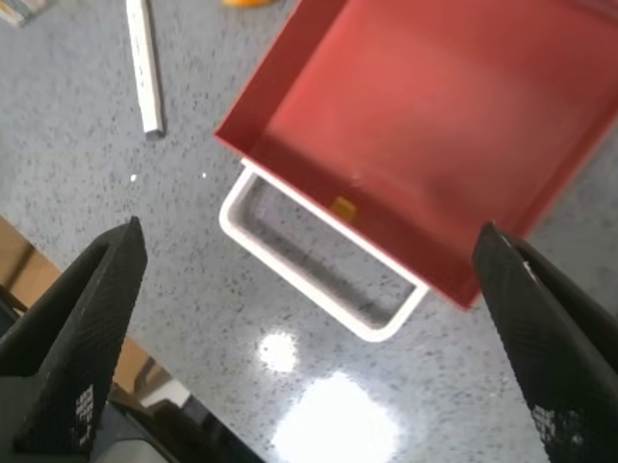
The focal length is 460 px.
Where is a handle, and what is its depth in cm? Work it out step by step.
Pixel: (307, 283)
Opposite edges: (229, 192), (405, 318)
Size in pixels = sqrt((405 - 229)^2 + (318 - 192)^2) = 216 px
Actual size: about 14.9 cm
Distance from the camera = focal length * actual size / size in pixels = 460 * 14.9 / 216 = 31.7 cm
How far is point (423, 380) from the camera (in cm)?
31.6
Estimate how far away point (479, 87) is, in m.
0.31
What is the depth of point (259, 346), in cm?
35.3
